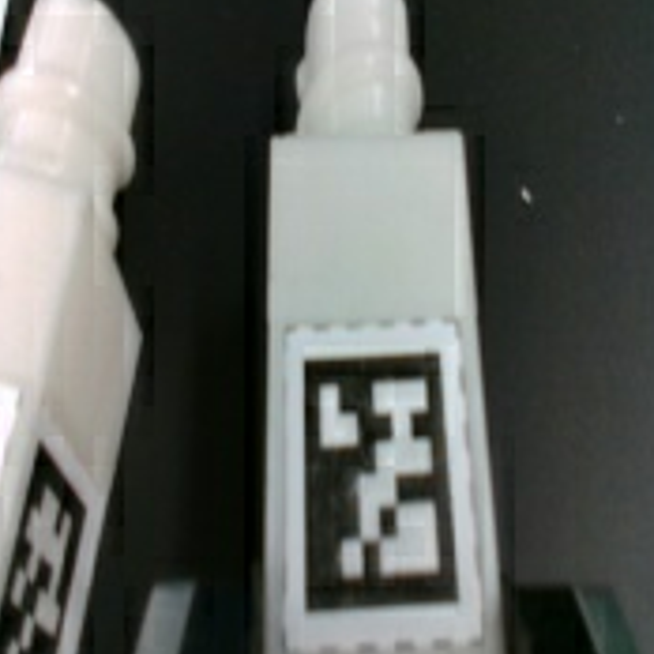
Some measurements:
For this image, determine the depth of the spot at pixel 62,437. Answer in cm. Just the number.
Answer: 9.1
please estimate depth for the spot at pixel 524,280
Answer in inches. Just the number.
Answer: 4.8
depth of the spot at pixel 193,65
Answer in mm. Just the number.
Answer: 135
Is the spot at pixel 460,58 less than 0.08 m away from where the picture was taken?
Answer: Nope.
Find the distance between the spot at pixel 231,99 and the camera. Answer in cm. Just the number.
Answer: 13.2
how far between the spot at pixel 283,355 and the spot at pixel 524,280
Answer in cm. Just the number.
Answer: 6.0
